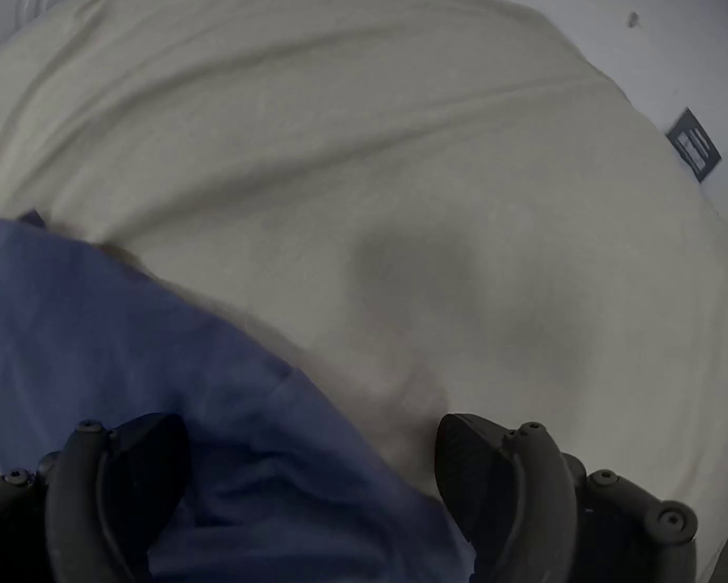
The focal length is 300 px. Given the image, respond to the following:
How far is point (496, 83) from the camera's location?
19.1 centimetres

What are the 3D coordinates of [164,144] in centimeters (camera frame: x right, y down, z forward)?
(-9.8, -7.5, 11.5)

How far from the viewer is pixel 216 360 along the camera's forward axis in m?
0.089

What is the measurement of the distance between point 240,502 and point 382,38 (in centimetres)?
29.2

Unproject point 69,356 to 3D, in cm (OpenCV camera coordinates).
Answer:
(-11.5, 2.8, 7.6)

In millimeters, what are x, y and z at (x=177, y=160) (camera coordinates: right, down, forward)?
(-87, -63, 113)

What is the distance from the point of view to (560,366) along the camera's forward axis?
11.6cm

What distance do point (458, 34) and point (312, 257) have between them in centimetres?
29.7

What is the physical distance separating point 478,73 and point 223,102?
196 mm

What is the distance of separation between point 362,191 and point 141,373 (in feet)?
0.378

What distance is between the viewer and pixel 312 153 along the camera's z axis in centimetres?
12.7

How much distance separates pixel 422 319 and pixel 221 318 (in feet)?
0.241

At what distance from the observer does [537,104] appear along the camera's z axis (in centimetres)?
19.5

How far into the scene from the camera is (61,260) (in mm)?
80

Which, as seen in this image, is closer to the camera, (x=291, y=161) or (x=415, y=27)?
(x=291, y=161)

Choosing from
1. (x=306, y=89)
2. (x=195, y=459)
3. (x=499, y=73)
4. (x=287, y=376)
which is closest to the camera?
(x=195, y=459)

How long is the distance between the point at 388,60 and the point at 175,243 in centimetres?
18.7

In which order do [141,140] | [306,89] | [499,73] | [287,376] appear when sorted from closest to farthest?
[287,376] → [141,140] → [306,89] → [499,73]

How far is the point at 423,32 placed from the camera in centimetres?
20.6

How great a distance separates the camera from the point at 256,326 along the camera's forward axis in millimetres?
99

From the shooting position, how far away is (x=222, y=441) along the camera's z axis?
78 millimetres

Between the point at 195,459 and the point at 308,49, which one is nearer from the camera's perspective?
the point at 195,459
